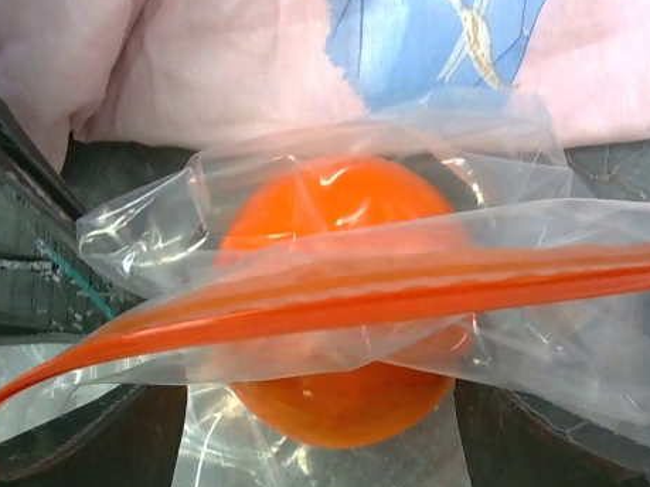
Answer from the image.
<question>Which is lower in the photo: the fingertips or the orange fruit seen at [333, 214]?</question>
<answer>The fingertips.</answer>
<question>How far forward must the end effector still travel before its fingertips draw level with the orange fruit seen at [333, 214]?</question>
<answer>24 mm.</answer>
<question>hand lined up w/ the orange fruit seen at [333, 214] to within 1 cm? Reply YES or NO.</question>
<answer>NO.</answer>
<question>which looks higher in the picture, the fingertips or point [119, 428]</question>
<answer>The fingertips.</answer>
